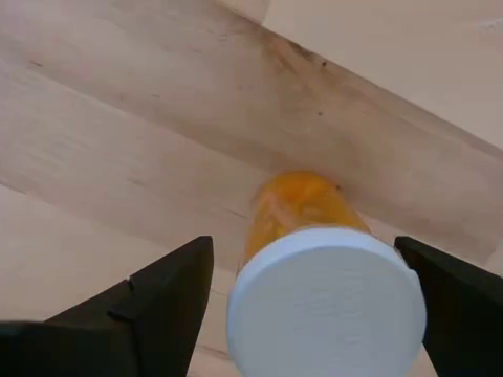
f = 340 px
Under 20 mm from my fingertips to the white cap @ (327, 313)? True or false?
False.
